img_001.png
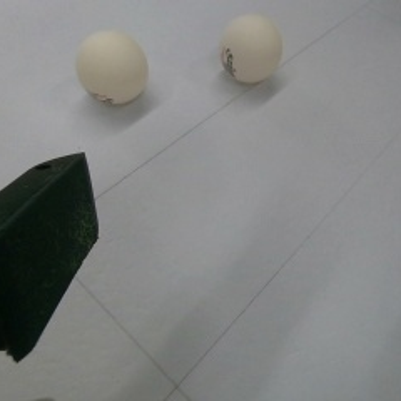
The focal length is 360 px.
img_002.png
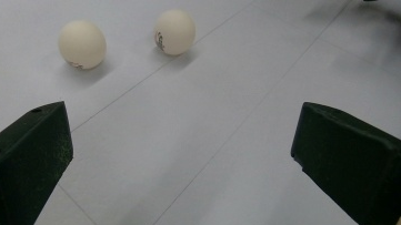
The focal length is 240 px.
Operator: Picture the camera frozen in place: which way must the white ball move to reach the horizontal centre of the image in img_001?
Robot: Right.
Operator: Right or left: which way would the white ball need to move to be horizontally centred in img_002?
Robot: Right.
